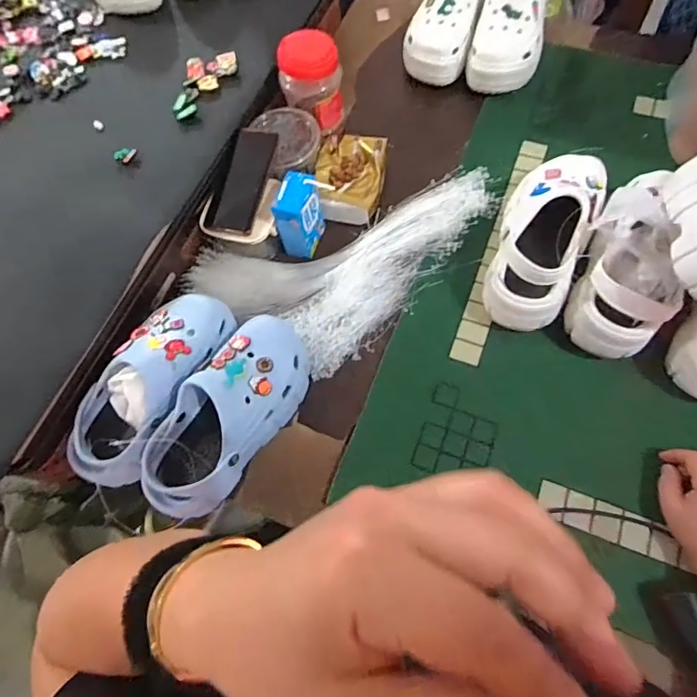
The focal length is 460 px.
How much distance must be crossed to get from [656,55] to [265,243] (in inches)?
36.40

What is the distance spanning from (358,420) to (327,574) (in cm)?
46.7

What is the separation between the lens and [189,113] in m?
0.67

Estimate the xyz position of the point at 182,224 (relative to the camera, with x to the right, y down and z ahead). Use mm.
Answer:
(-229, -172, 639)

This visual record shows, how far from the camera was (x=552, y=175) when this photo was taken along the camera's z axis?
24.21 inches

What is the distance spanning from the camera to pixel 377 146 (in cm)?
70.1

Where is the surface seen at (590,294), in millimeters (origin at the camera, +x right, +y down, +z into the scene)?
(295, -66, 565)

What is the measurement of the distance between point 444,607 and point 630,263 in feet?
1.77

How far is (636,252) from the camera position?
0.54 m

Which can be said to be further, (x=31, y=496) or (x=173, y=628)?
(x=31, y=496)

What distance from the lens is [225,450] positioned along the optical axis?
510mm

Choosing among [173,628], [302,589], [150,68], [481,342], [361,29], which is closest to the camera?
[302,589]

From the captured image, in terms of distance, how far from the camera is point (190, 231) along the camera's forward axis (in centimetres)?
65.7

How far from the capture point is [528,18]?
0.74 m

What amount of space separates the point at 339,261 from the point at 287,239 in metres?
0.08

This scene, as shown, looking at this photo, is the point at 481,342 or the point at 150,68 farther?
the point at 150,68

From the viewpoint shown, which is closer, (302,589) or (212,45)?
(302,589)

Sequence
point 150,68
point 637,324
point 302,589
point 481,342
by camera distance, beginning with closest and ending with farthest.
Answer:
point 302,589 → point 637,324 → point 481,342 → point 150,68

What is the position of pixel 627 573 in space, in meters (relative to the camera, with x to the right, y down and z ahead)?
(0.305, 0.246, 0.506)

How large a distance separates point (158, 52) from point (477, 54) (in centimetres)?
50.7

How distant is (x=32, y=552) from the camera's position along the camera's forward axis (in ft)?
2.49

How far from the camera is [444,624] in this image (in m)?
0.12

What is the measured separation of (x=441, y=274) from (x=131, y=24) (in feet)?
2.15
